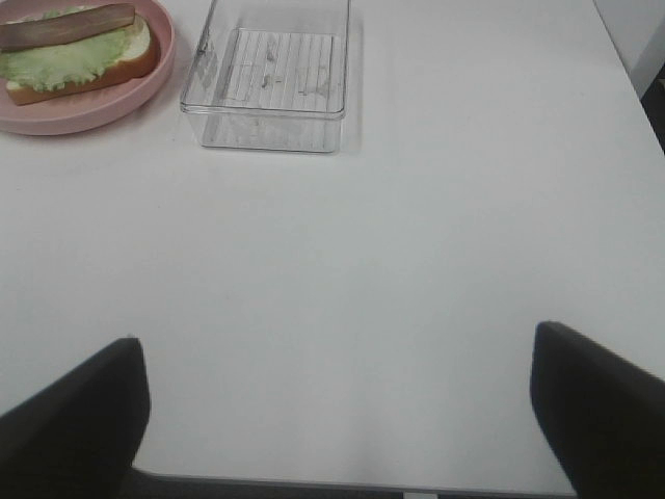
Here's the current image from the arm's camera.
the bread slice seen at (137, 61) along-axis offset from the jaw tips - 41.1 cm
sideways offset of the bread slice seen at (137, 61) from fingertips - 17.2 cm to the left
